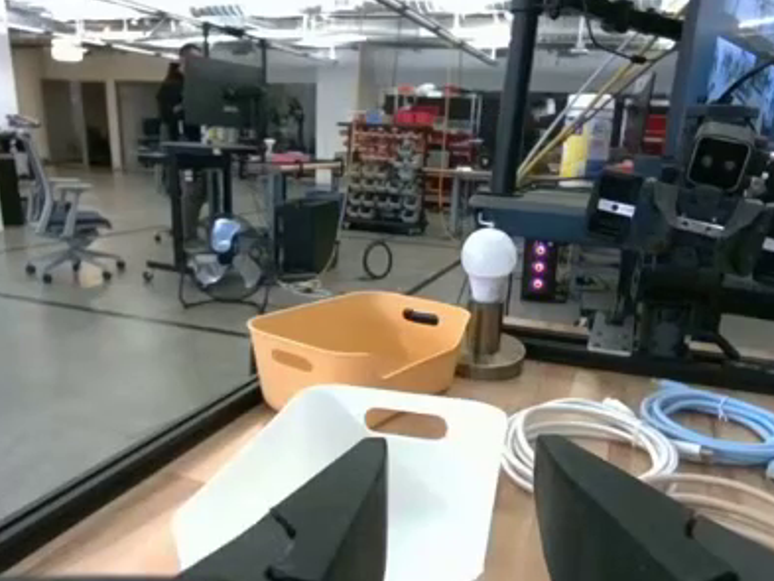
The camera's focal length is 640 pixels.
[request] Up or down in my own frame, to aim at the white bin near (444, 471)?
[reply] down
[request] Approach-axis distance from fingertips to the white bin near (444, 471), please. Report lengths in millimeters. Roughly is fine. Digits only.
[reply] 247
